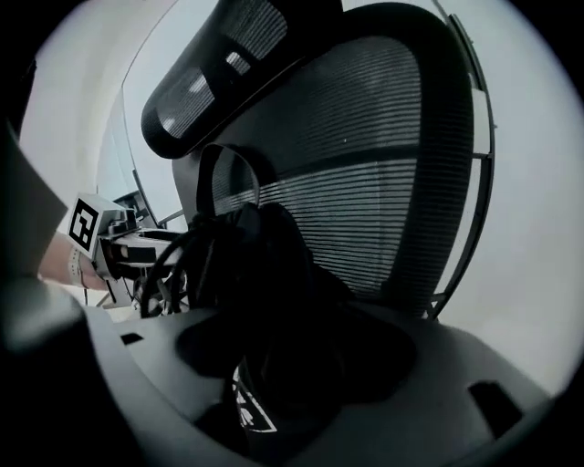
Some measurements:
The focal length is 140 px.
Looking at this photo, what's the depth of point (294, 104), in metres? Point (294, 104) sits about 0.110 metres away.
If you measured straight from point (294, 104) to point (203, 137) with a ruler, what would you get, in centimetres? Close to 18.9 centimetres.
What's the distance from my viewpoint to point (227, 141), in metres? It's about 0.171 metres away.
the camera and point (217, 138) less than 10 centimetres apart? Nope.
